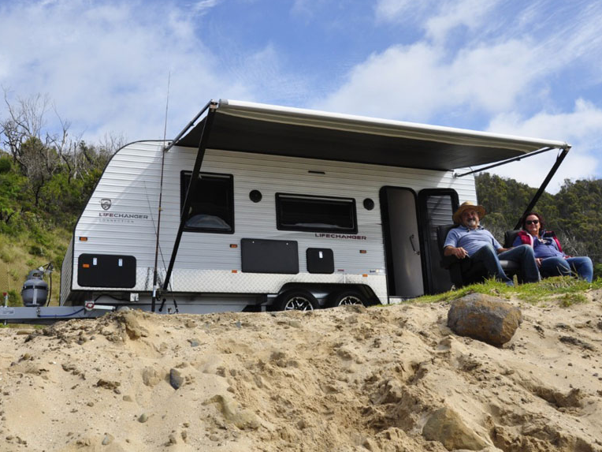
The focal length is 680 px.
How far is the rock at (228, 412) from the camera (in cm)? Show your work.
Endpoints: (208, 399), (258, 428)
True span ≈ 31.0 cm
Apparent span = √((258 - 208)² + (428 - 399)²) = 58 px
Distance = focal length · true span / apparent span = 680 · 31.0 / 58 = 363.4 cm
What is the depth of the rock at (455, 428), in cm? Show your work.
Endpoints: (426, 418), (487, 446)
True span ≈ 34.4 cm
Apparent span = √((487 - 426)² + (446 - 418)²) = 67 px
Distance = focal length · true span / apparent span = 680 · 34.4 / 67 = 349.1 cm
